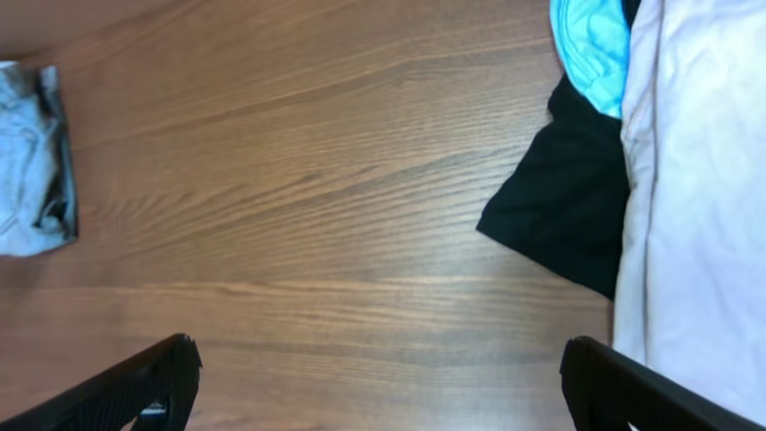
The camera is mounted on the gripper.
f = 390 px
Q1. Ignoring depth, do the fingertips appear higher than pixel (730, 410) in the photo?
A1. yes

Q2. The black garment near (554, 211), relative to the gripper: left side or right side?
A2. right

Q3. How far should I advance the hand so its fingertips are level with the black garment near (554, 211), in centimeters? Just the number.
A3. 23.8

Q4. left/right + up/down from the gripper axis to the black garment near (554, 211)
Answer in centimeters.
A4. 15.1 to the right; 6.7 down

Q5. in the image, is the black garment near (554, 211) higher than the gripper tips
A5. yes

